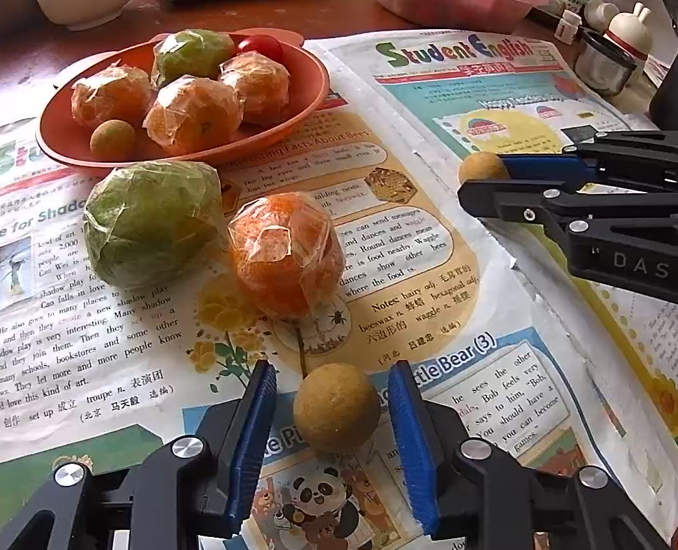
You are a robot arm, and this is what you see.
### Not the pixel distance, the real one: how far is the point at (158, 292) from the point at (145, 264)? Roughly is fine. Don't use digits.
two centimetres

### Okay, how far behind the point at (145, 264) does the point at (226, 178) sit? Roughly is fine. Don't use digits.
six centimetres

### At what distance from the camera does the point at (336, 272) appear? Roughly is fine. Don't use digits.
thirteen centimetres

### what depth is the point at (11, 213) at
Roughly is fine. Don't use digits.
fifteen centimetres

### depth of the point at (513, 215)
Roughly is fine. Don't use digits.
sixteen centimetres

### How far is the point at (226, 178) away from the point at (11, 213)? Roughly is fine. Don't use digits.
eleven centimetres

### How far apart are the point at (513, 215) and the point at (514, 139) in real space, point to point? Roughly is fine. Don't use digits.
eleven centimetres

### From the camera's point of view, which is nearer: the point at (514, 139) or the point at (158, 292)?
the point at (158, 292)

